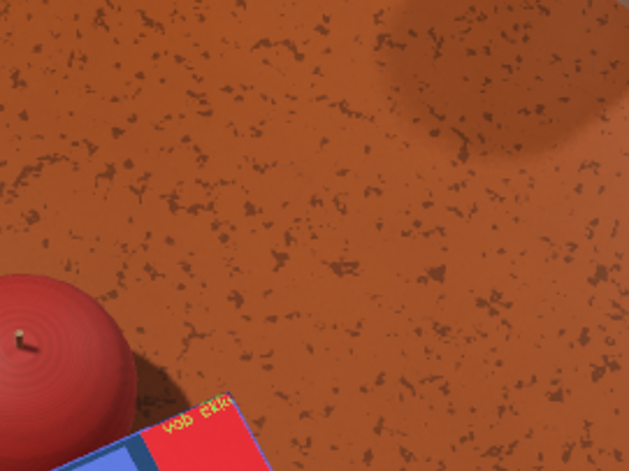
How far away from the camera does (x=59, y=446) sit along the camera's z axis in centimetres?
70.7

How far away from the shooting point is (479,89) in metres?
0.85

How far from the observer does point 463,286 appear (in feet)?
2.67

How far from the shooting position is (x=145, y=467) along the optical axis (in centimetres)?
58.7

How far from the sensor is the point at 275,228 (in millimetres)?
817
